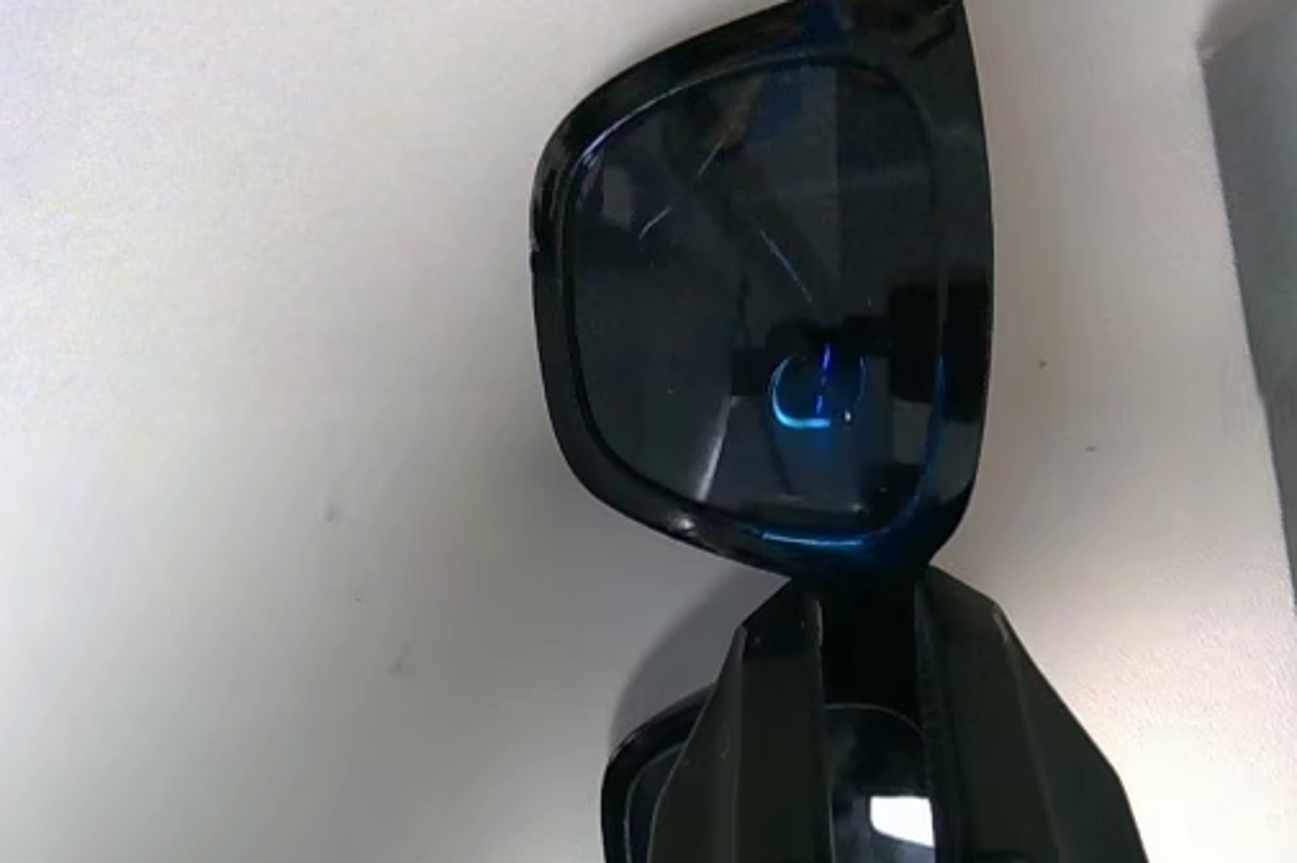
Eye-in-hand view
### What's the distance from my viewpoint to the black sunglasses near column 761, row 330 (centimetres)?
11.5

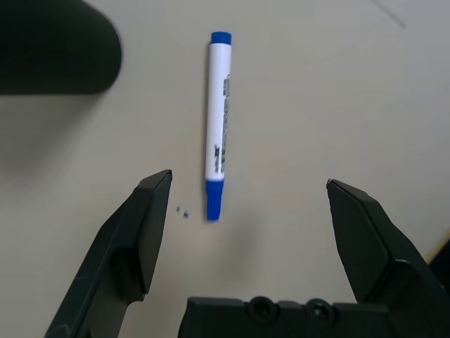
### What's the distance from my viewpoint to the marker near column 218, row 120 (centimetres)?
19.2

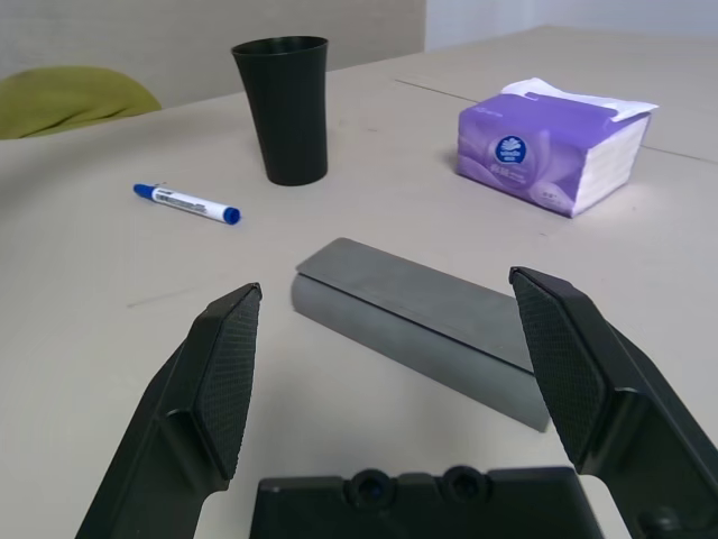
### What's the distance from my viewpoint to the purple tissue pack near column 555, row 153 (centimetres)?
32.7

